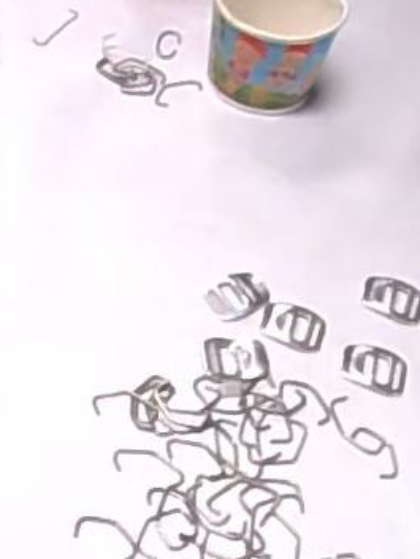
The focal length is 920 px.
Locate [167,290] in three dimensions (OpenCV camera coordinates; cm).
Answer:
(-2.7, 0.7, 56.3)

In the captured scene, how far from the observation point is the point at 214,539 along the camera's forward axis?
1.559 feet

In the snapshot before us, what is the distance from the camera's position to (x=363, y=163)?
0.665m

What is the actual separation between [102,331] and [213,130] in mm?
203

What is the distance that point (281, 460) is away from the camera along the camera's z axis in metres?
0.512

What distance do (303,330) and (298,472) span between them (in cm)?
9.6

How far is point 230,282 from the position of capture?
0.580 meters

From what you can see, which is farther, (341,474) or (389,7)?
(389,7)

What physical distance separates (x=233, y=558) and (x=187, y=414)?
0.280 ft

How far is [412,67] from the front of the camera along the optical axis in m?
0.774

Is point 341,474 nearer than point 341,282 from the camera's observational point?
Yes

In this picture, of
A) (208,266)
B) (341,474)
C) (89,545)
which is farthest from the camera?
(208,266)

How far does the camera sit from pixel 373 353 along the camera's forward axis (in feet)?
1.865

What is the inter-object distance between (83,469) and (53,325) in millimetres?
97

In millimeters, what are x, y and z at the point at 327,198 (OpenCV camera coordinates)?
(79, -55, 638)

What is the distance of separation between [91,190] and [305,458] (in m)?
0.222

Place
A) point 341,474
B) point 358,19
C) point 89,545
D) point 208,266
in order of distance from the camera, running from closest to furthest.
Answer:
point 89,545
point 341,474
point 208,266
point 358,19

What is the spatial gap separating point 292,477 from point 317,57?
316 millimetres

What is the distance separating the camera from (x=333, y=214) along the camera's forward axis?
62.7 centimetres

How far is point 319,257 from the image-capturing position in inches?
23.73

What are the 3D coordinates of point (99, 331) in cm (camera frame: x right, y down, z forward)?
(-6.6, 3.1, 53.9)

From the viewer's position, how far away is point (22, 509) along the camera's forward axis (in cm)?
46.4

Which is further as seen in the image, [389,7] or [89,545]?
[389,7]
